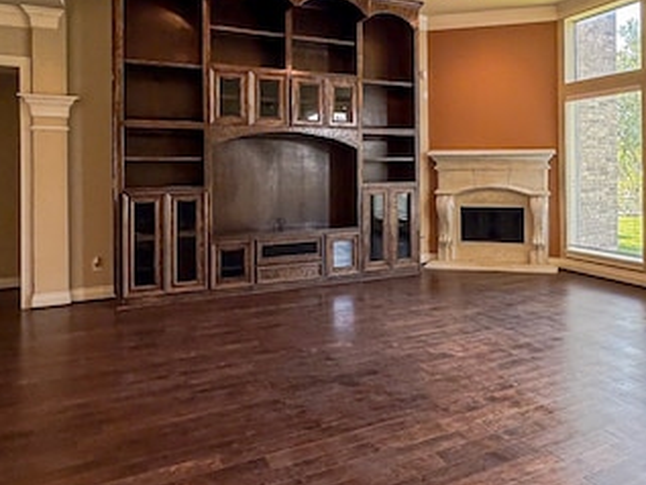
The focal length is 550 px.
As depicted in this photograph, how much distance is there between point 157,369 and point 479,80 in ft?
16.7

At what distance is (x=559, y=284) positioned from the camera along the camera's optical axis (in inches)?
227

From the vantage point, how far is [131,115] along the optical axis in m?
5.87

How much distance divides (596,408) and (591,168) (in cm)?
417

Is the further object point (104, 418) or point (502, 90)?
point (502, 90)

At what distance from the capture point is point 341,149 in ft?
21.5

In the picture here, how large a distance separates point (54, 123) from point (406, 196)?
144 inches

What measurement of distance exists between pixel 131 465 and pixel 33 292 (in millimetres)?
3552

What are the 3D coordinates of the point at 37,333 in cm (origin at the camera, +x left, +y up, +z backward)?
(214, -65, -489)

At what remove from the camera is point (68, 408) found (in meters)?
3.35

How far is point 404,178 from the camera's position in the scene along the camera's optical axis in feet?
22.9

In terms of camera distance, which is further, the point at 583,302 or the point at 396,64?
the point at 396,64

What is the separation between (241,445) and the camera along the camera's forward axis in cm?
279

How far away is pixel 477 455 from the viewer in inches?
98.2

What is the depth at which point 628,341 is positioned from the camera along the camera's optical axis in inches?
150

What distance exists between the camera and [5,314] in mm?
5560

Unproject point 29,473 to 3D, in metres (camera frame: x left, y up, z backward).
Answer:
(1.17, -0.93, -2.70)

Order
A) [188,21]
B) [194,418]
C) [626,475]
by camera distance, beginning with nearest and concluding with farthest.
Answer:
[626,475], [194,418], [188,21]

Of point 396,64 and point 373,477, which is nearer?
point 373,477

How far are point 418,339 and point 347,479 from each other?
6.13 ft

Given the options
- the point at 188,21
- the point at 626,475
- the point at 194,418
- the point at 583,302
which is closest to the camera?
the point at 626,475

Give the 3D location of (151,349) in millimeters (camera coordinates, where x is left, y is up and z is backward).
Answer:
(1137, -705, -4279)

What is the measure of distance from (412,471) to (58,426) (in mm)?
1799
